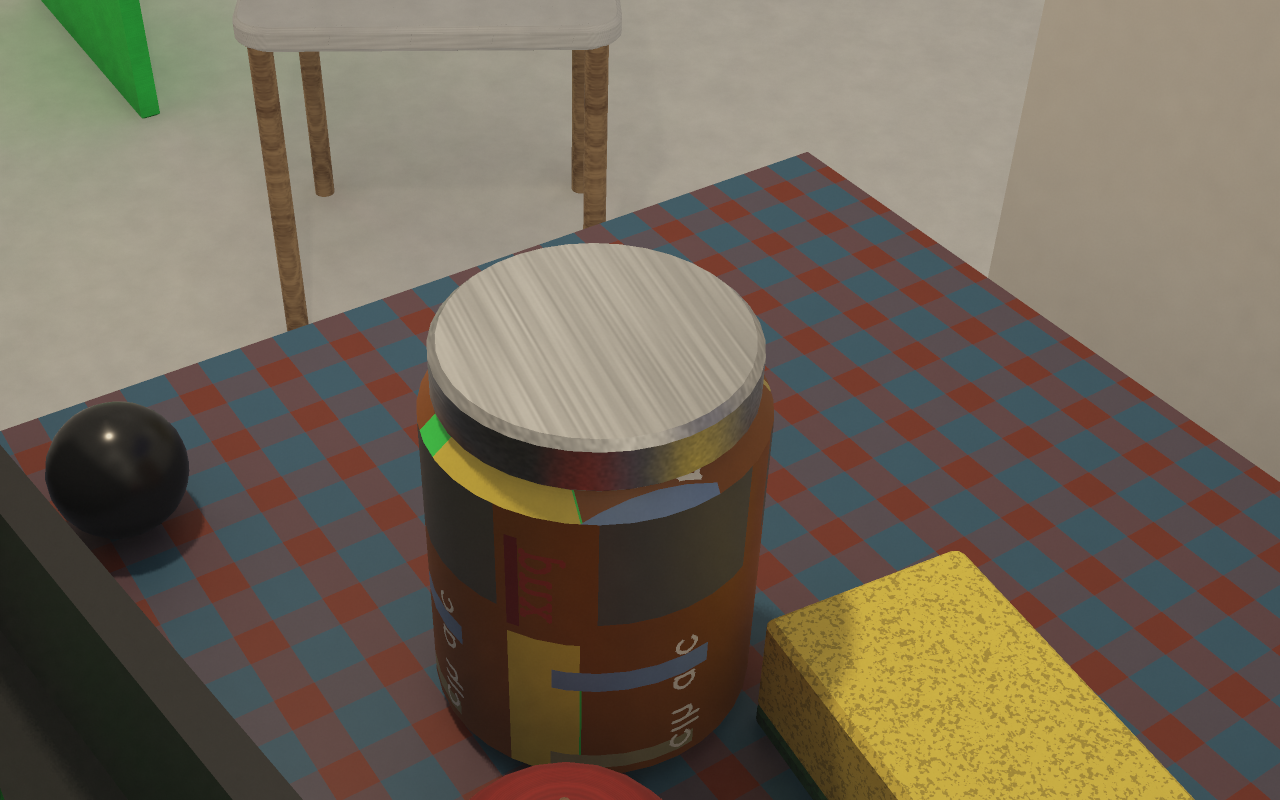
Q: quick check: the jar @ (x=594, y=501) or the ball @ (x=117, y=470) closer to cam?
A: That would be the jar.
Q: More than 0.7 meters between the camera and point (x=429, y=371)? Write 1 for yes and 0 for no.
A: 0
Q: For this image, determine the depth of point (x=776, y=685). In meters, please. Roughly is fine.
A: About 0.40 meters.
